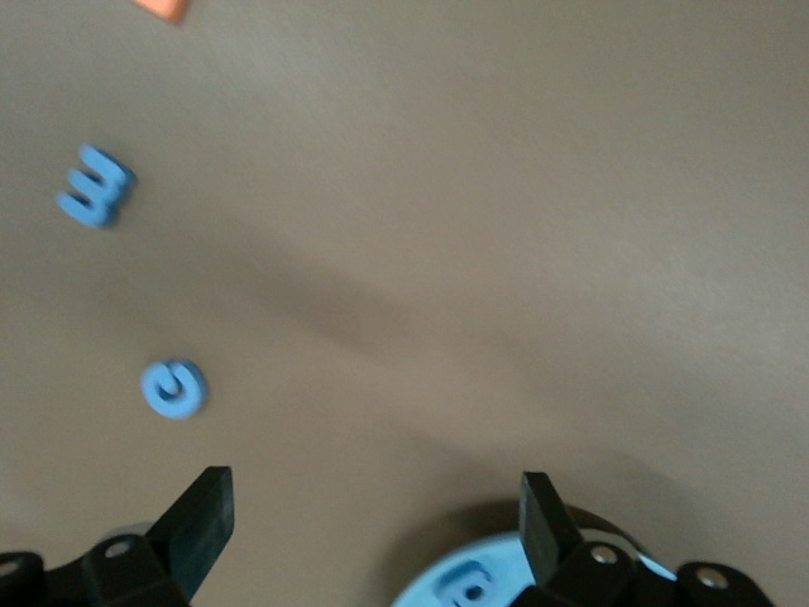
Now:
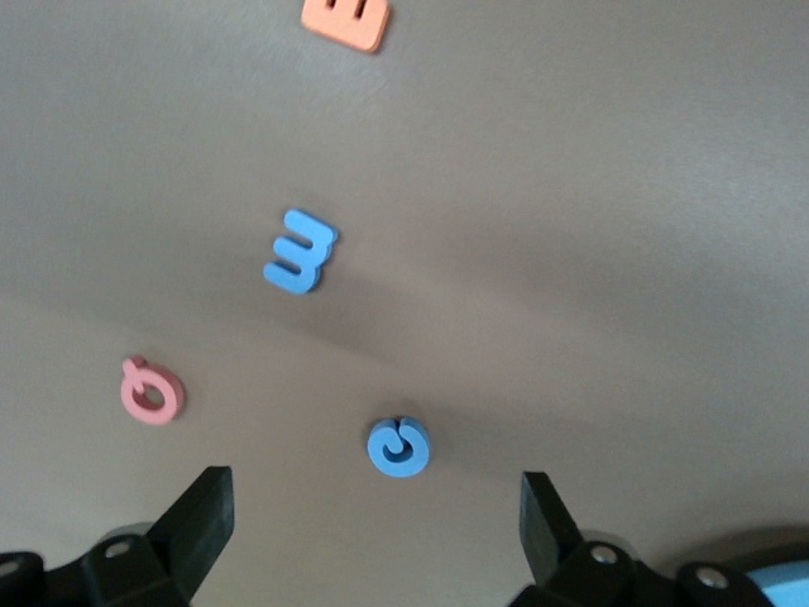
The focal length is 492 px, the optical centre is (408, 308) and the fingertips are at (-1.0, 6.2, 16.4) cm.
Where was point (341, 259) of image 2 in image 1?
[136, 203]
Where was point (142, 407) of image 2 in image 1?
out of view
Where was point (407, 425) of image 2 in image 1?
[181, 365]
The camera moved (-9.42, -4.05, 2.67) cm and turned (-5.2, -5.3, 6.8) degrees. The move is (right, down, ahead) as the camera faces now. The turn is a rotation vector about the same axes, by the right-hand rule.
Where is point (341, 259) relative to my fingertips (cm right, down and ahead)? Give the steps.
Match in image 1: (136, 203)
Lens distortion: small
With the camera's turn undone = (136, 203) rotated by (5.2, 5.3, -6.8) degrees = (175, 191)
Disparity in x = 175 − 341 = -166 px
Pixels from centre = 175 − 408 = -233 px
Depth = (focal length × move right − pixels from centre × move ahead) ÷ disparity = (492 × (-9.42) − (-233) × 2.67) ÷ (-166) = (-4634.64 − (-622.11)) ÷ (-166) = -4012.53 ÷ (-166) = 24.2 cm
Right of the camera = (x − centre x) × depth ÷ focal length = (341 − 408) × 24.2 ÷ 492 = -3.3 cm
Down from the camera = (y − centre y) × depth ÷ focal length = (259 − 308) × 24.2 ÷ 492 = -2.4 cm
Offset = (right, down, depth) − fingertips = (-3.3, -2.4, 24.2) − (-1.0, 6.2, 16.4) = (-2.3, -8.6, 7.8) cm
Between the fingers? no
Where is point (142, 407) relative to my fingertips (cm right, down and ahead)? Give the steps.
Match in image 1: out of view, so can't triangulate
Depth ≈ 26.6 cm
Right of the camera ≈ -14.6 cm
Down from the camera ≈ 5.4 cm
Offset = (right, down, depth) − fingertips = (-14.6, 5.4, 26.6) − (-1.0, 6.2, 16.4) = (-13.6, -0.8, 10.2) cm
Between the fingers? no
